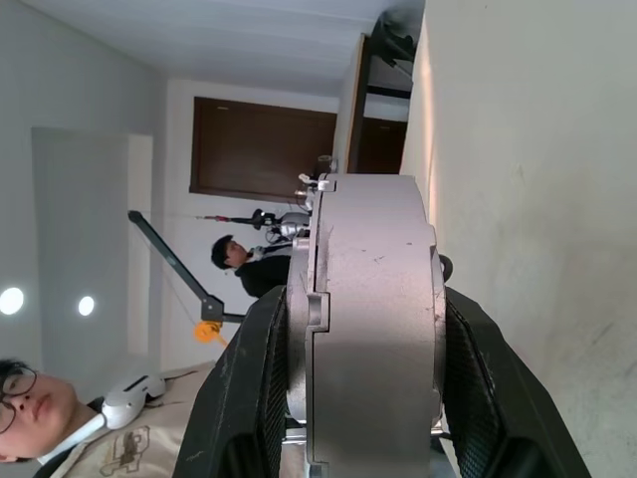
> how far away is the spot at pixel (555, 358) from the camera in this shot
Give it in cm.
24.0 centimetres
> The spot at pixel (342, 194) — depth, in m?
0.097 metres
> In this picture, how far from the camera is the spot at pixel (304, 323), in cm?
8.3 centimetres
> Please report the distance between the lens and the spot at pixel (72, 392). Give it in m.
0.804 metres
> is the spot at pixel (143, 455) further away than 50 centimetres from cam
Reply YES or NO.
YES
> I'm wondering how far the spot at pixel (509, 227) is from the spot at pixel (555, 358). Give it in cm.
11.4 centimetres
